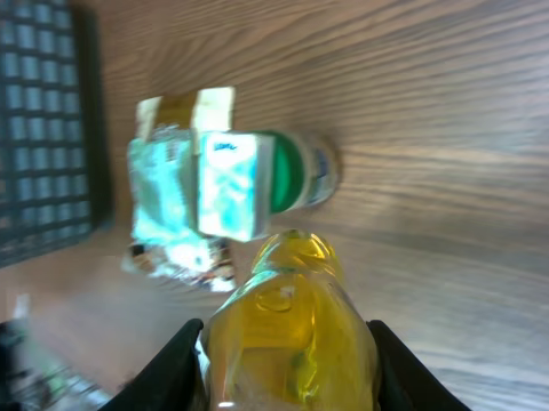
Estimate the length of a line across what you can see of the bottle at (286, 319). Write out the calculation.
Actual size ≈ 3.3 cm
Endpoints: (211, 319), (362, 320)
Size in pixels = √((362 − 211)² + (320 − 319)²) = 151 px
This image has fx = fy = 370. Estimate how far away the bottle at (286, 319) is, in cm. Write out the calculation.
Distance from the camera = focal length × actual size / size in pixels = 370 × 3.3 / 151 = 8.1 cm
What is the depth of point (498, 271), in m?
0.272
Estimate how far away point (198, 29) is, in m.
0.414
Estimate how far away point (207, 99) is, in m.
0.406
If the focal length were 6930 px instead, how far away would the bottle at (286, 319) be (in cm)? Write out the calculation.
Distance from the camera = focal length × actual size / size in pixels = 6930 × 3.3 / 151 = 151.5 cm
